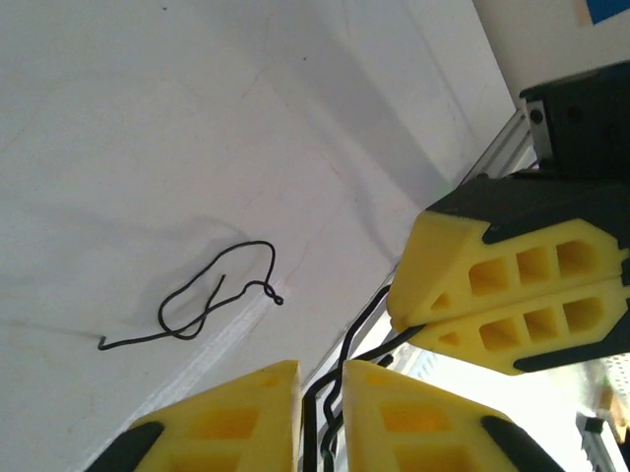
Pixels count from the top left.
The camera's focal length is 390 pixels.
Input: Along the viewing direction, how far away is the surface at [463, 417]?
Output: 6 centimetres
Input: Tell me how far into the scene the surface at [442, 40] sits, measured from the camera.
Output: 52 centimetres
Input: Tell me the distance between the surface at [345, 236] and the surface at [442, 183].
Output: 18 centimetres
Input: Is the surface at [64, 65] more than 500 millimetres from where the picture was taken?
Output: nope
